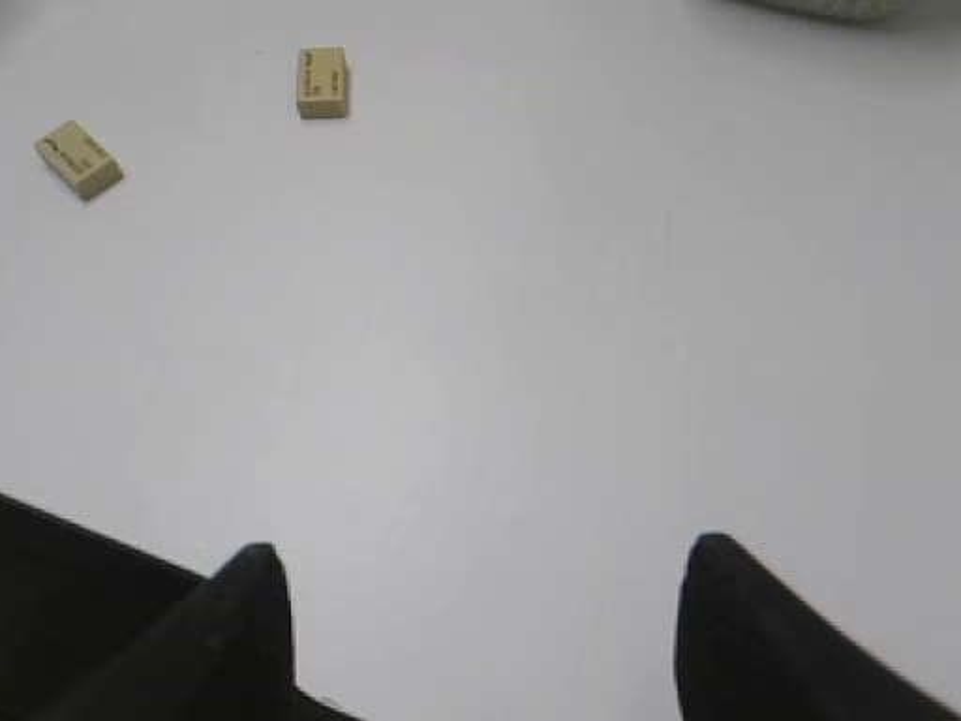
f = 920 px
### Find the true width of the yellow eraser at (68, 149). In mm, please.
approx. 20 millimetres

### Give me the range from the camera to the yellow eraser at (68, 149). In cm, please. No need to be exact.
approx. 40 centimetres

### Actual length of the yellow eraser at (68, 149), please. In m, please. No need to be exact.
approx. 0.03 metres

